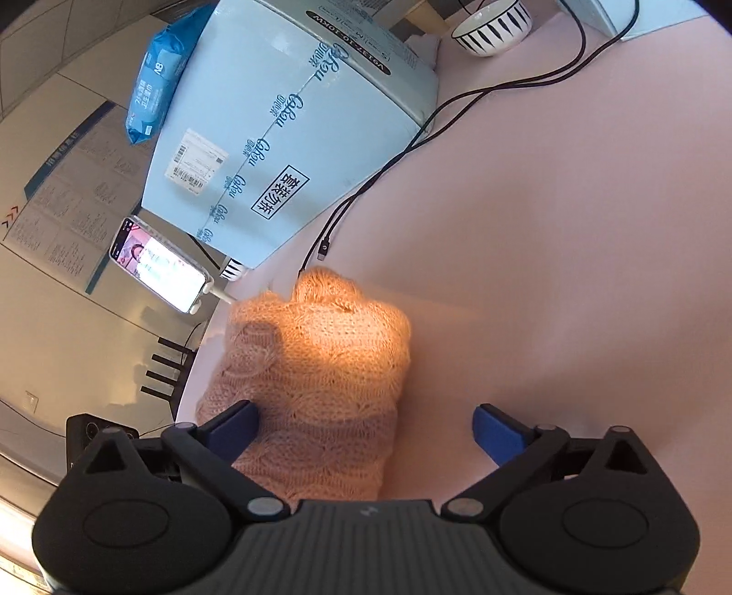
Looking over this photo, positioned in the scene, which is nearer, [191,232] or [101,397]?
[191,232]

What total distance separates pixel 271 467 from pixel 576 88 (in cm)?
32.0

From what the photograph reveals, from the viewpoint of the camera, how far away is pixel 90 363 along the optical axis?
1.24 metres

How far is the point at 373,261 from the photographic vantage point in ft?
0.97

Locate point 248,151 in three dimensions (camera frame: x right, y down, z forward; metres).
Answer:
(-0.157, -0.227, 0.391)

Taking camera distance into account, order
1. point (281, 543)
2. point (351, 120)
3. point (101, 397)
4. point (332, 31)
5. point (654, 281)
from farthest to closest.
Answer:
1. point (101, 397)
2. point (351, 120)
3. point (332, 31)
4. point (654, 281)
5. point (281, 543)

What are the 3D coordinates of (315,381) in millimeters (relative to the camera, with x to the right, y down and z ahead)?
(-20, 23, 135)

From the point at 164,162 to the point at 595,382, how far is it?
1.876ft

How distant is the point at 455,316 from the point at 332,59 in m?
0.28

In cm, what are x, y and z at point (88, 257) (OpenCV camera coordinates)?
(-142.0, -33.9, 129.3)

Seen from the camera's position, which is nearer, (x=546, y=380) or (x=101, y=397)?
(x=546, y=380)

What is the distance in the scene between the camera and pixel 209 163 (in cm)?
41.6

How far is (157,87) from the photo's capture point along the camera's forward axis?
0.864 ft

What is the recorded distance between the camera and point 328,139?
35.8 cm

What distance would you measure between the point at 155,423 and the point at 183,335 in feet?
1.58

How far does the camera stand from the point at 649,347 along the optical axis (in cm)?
10.0

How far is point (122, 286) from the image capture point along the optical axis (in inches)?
55.82

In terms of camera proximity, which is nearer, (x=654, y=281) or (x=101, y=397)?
(x=654, y=281)

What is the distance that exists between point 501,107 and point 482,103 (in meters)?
0.04

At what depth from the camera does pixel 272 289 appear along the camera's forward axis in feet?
1.61

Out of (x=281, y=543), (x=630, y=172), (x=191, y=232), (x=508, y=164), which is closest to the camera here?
(x=281, y=543)

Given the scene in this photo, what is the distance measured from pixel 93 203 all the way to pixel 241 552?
2.06m

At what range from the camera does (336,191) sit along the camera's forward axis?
17.17 inches
